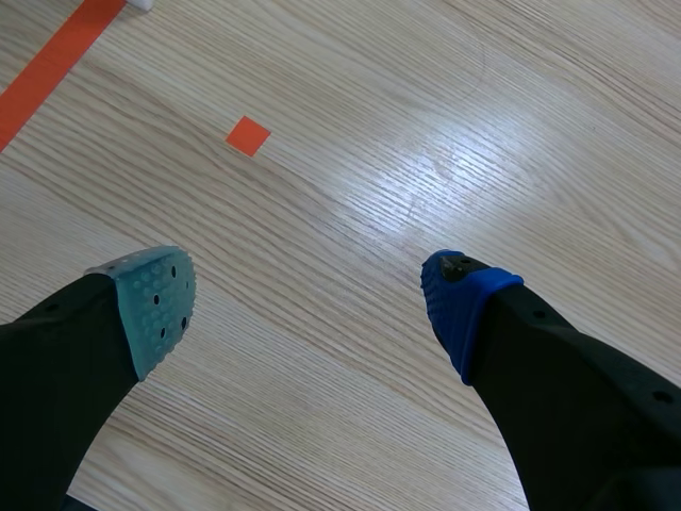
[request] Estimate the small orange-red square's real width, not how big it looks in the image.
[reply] approximately 19 mm
